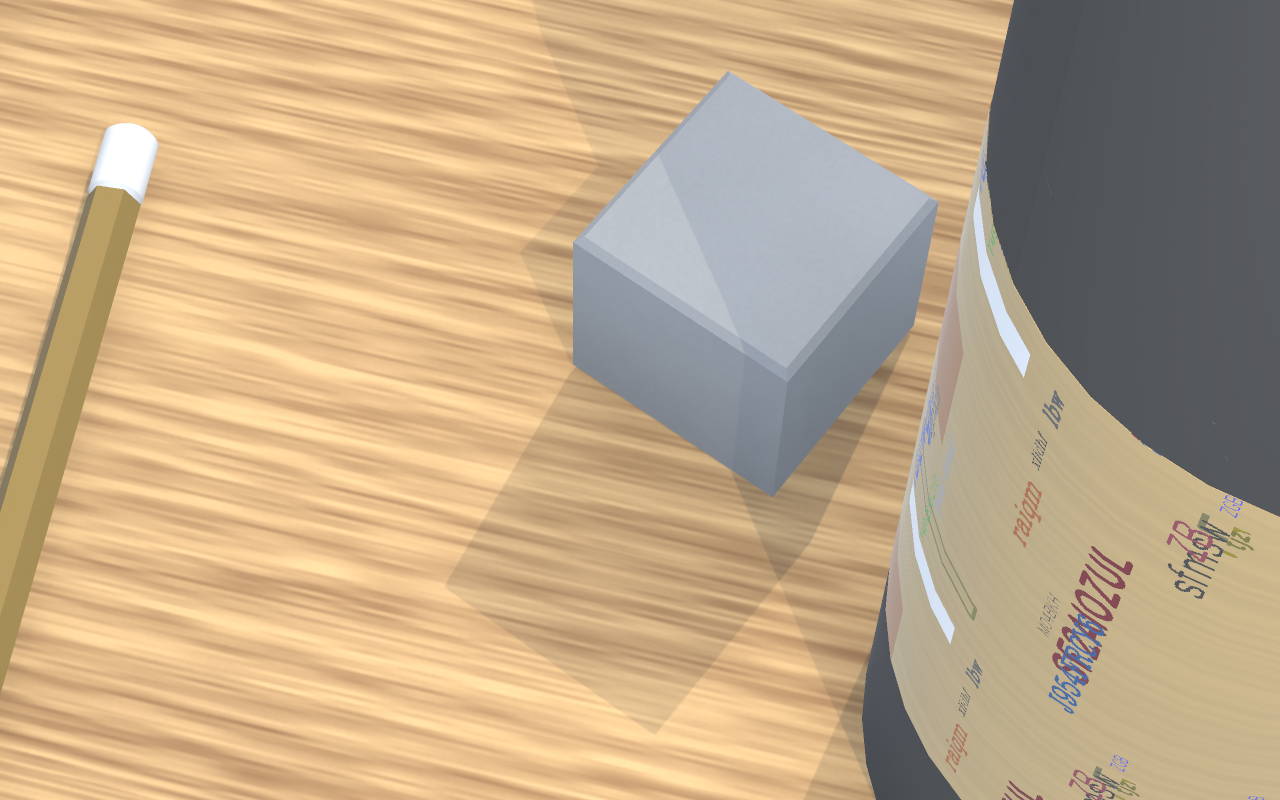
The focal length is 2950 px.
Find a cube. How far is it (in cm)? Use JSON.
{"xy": [749, 281], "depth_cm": 44.6}
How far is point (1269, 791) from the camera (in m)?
0.359
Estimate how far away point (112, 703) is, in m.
0.454
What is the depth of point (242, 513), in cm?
47.0
